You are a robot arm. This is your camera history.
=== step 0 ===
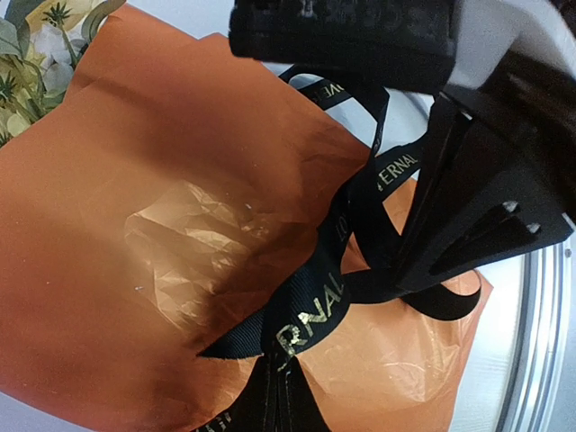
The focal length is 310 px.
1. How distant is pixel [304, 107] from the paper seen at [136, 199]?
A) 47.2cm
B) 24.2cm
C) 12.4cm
C
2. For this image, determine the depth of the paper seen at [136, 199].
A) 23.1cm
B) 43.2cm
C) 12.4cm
C
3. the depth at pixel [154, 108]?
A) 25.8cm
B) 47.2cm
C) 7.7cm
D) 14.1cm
D
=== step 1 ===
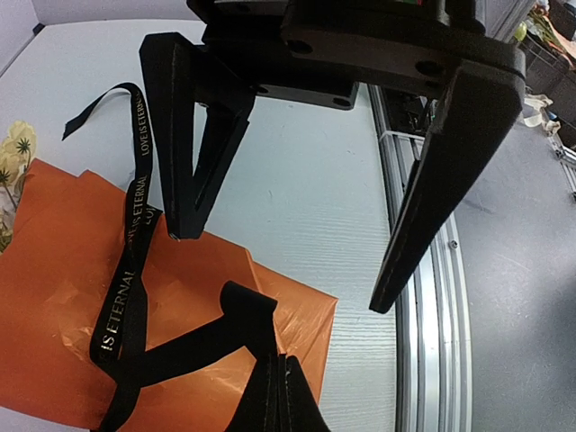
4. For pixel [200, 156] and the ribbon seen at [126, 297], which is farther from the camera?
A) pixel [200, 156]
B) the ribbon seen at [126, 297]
B
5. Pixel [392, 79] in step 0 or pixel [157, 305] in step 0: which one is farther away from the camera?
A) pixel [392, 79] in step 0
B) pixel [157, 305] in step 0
B
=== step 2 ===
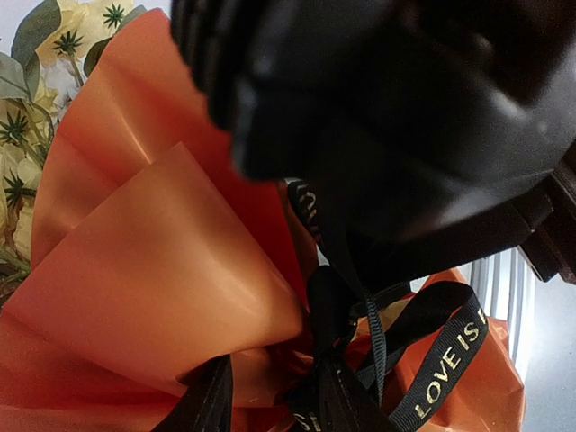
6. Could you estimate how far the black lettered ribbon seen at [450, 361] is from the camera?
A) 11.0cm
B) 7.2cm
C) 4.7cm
A
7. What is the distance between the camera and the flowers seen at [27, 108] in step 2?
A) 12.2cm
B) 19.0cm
A
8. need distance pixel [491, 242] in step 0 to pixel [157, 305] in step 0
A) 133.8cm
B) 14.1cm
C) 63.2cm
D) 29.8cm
B
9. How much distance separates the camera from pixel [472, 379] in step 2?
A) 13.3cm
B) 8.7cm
A
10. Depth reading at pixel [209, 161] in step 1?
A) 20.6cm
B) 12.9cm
B
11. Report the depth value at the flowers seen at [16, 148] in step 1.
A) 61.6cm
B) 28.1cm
B
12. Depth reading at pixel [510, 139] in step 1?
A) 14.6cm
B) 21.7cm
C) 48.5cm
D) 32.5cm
C
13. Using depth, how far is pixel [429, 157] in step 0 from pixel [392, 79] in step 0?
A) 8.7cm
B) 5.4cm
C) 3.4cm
B
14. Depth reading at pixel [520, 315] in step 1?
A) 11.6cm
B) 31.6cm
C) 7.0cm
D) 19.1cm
B
